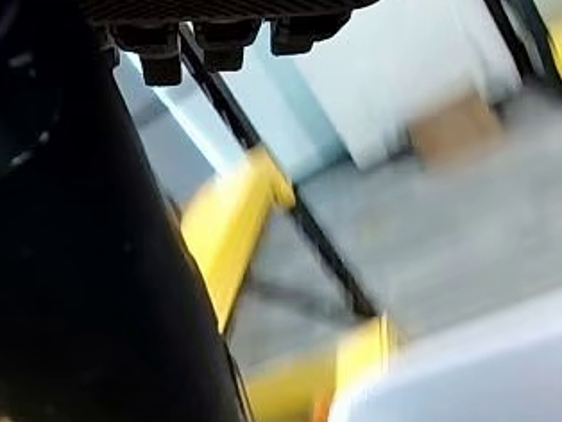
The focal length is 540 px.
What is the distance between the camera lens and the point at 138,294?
0.237 feet

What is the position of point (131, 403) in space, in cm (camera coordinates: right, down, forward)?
(-2.2, 2.8, 7.5)

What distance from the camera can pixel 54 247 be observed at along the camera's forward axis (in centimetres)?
6.4

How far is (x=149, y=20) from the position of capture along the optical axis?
3.21 inches

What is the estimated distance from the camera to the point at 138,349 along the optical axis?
74 mm

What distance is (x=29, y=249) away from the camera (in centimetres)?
6.2

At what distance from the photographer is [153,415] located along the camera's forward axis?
7.8 centimetres

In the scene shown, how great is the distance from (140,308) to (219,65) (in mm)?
79

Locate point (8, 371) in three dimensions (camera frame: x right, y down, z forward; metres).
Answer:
(-0.037, 0.022, 0.067)

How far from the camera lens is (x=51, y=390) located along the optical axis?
0.228 feet

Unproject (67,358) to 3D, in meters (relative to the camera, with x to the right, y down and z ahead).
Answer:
(-0.029, 0.020, 0.069)

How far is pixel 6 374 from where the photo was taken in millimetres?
68

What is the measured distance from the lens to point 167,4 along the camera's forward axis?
78 mm
